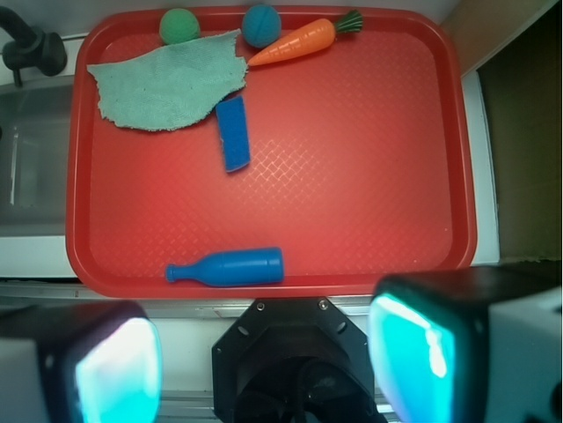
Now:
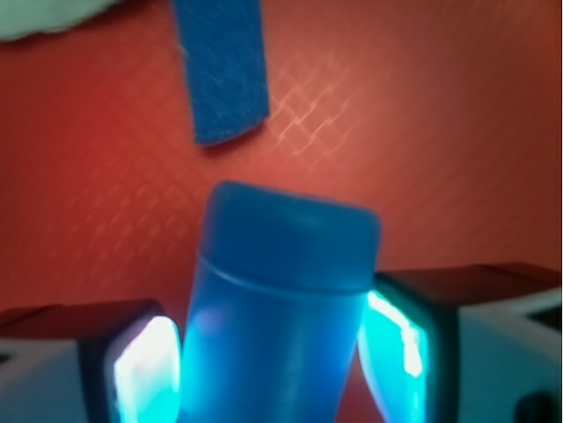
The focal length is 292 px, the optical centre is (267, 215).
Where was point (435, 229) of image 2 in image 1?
[324, 204]
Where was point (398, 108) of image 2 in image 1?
[305, 157]
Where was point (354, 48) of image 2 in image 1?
[287, 134]
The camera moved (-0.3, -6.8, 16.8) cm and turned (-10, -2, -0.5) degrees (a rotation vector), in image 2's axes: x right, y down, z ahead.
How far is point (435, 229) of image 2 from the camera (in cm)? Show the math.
Match in image 1: (324, 204)
Lens distortion: small
With the camera's turn undone = (324, 204) rotated by (10, 2, 0.5) degrees = (336, 152)
Disparity in x = 336 - 435 = -99 px
Pixels from centre = 336 - 267 = 69 px
Depth = (focal length · move right - pixels from centre · move ahead) / disparity = (292 · (-0.3) - 69 · 16.8) / (-99) = (-87.6 - 1159.2) / (-99) = -1246.8 / (-99) = 12.6 cm
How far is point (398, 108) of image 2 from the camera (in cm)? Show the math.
Match in image 1: (305, 157)
Lens distortion: small
With the camera's turn undone = (305, 157) rotated by (10, 2, 0.5) degrees = (318, 101)
Disparity in x = 318 - 398 = -80 px
Pixels from centre = 318 - 267 = 51 px
Depth = (focal length · move right - pixels from centre · move ahead) / disparity = (292 · (-0.3) - 51 · 16.8) / (-80) = (-87.6 - 856.8) / (-80) = -944.4 / (-80) = 11.8 cm
